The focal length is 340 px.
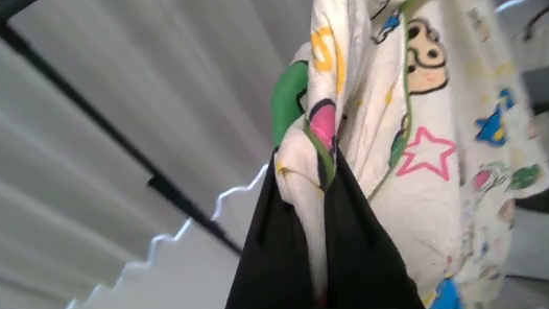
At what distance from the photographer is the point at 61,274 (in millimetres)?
1463

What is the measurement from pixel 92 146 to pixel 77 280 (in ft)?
2.309

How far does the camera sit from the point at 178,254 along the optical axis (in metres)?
1.577

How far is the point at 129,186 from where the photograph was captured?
1.407 meters

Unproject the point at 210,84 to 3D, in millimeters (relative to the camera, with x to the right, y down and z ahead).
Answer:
(-243, -268, 1292)

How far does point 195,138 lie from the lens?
1411mm

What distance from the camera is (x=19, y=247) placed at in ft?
4.263

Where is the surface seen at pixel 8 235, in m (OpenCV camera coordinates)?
(-0.993, 0.303, 1.251)

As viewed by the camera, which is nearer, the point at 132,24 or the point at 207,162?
the point at 132,24

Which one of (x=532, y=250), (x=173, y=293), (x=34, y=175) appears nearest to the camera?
(x=532, y=250)

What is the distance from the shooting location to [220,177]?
5.256ft

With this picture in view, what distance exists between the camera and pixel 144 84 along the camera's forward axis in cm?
119.1

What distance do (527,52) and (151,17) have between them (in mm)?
1130

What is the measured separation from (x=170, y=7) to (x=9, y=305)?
1.408m

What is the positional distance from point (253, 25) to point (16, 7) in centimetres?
83.0

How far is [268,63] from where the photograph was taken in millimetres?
1334

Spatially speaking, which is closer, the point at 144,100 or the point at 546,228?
the point at 546,228

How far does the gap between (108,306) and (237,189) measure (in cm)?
80.1

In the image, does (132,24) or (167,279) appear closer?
(132,24)

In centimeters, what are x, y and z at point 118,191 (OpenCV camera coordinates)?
(-64.4, 15.4, 139.6)

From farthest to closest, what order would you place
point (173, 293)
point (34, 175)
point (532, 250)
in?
point (173, 293)
point (34, 175)
point (532, 250)

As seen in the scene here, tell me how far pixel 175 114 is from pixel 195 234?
0.612 metres

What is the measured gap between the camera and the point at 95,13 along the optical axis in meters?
1.001
